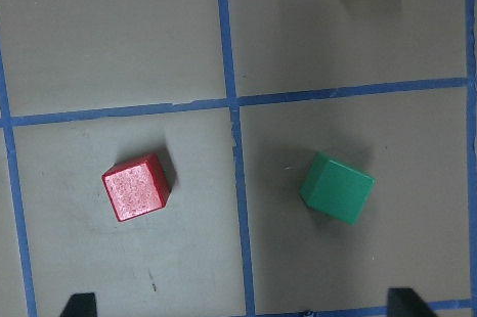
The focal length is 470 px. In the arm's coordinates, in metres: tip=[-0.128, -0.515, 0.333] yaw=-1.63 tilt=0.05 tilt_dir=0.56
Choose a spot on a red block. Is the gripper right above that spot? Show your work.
Red block: pixel (135, 184)
Going straight down, the gripper lands at: (225, 162)
Offset right in the picture ~ -0.086 m
Offset up in the picture ~ -0.013 m
Picture right, in the arm's axes = (cos(yaw), sin(yaw)) = (cos(-1.63), sin(-1.63)) = (-0.059, -0.998)
Picture up, in the arm's axes = (-sin(yaw), cos(yaw)) = (0.998, -0.059)
Move = offset right * picture right + offset up * picture up = -0.086 * (-0.059, -0.998) + (-0.013) * (0.998, -0.059) = (-0.008, 0.087) m
New position = tip + move = (-0.128, -0.515) + (-0.008, 0.087) = (-0.136, -0.428) m
Length of the move = sqrt((-0.008)**2 + 0.087**2) = 0.087 m
Lined up (within 0.02 m)? 0.087 >= 0.02, so no
